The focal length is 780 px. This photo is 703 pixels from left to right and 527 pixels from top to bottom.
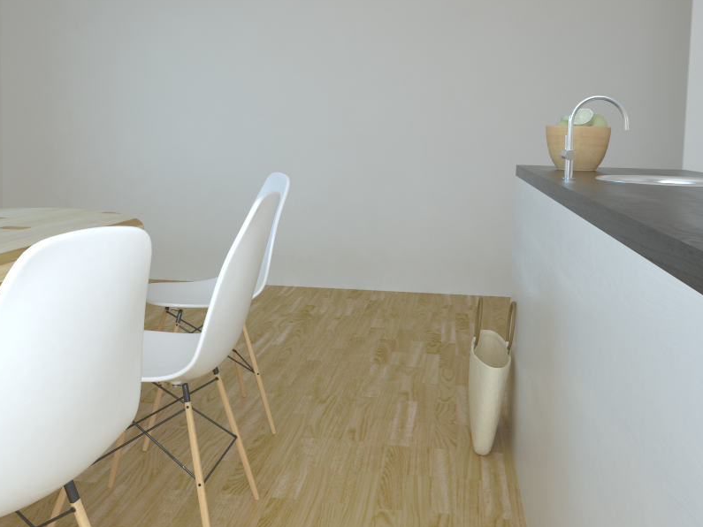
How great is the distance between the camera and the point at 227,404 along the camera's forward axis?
7.19 ft

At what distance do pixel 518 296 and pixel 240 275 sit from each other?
3.65ft

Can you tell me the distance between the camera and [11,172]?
5507 millimetres

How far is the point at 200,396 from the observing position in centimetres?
315

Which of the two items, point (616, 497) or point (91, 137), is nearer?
point (616, 497)

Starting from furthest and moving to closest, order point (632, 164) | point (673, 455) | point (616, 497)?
1. point (632, 164)
2. point (616, 497)
3. point (673, 455)

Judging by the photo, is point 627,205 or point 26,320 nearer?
point 26,320

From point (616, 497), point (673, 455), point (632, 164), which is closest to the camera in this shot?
point (673, 455)

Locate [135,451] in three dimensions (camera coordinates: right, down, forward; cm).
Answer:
(-70, 61, 261)

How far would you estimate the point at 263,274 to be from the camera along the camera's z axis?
8.85ft

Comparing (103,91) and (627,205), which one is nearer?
(627,205)

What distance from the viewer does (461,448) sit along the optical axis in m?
2.70

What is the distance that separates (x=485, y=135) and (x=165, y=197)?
2.21 m

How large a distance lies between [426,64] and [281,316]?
1.89m

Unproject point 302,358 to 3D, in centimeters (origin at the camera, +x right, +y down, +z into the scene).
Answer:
(-23, 44, 369)

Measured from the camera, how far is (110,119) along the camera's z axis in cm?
535

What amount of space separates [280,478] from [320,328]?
184 centimetres

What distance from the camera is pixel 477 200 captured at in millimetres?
5115

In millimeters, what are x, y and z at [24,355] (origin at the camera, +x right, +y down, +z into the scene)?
(-463, 130, 1126)

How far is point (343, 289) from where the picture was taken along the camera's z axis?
5.31m

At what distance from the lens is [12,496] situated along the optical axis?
1220 mm

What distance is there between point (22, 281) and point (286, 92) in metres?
4.25

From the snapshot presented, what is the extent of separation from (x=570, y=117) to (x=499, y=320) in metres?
2.68
